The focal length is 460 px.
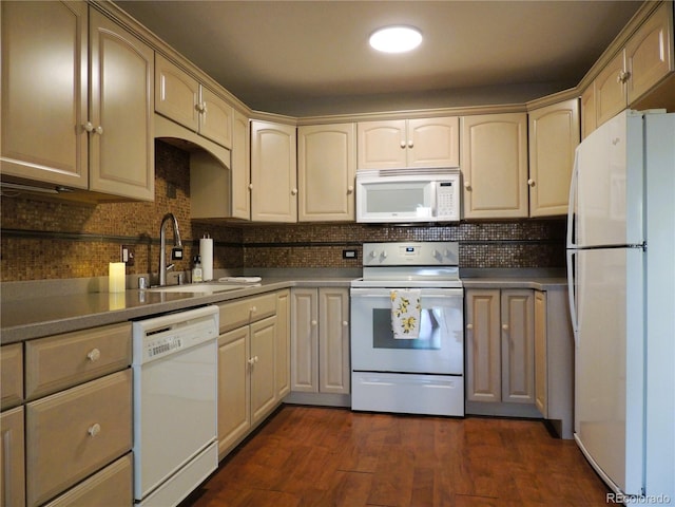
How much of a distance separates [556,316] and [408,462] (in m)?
1.20

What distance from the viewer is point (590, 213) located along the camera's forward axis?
215 centimetres

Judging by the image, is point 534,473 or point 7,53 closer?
point 7,53

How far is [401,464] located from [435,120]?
7.56 ft

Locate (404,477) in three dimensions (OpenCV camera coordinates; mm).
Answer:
(322, 1077, 2189)

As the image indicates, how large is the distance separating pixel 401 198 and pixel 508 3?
1.37m

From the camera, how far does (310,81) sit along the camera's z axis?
11.2 ft

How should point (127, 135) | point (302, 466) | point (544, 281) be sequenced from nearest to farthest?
point (127, 135) < point (302, 466) < point (544, 281)

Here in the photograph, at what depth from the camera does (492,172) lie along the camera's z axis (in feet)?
10.6

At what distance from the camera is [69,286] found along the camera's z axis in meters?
2.02

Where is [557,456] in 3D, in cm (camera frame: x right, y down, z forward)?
(117, 108, 242)

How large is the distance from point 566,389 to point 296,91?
2.82 m

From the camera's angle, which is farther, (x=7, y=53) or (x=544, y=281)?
(x=544, y=281)

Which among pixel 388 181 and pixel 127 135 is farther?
pixel 388 181

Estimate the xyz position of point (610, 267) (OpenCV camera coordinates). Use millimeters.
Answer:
(1156, 60, 1933)

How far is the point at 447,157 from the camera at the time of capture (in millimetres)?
3316

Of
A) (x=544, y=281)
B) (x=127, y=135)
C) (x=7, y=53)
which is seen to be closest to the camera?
(x=7, y=53)

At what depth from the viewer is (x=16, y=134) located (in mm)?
1441

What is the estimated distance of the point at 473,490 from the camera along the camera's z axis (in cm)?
207

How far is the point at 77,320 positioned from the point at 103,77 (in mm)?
1055

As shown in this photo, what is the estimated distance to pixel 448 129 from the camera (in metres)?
3.32

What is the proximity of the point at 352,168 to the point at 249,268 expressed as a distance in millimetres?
1246

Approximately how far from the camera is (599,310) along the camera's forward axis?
2.06m
